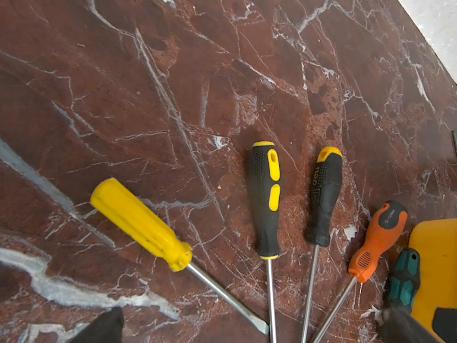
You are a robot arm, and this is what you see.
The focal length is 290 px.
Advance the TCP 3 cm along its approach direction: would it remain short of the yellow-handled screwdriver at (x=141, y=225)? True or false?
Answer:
True
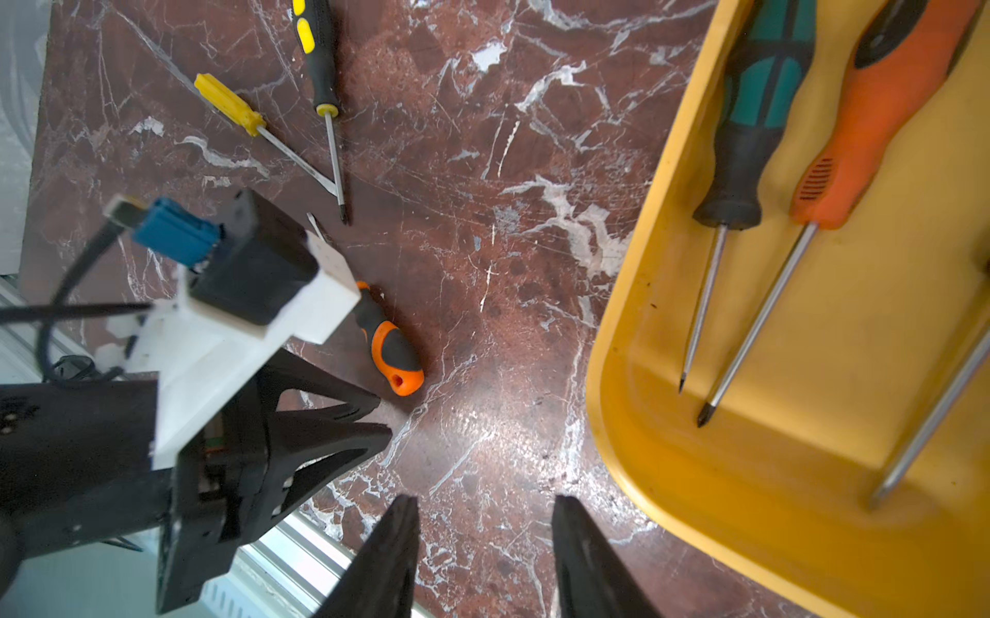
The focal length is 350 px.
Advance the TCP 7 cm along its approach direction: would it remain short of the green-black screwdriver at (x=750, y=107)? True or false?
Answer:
True
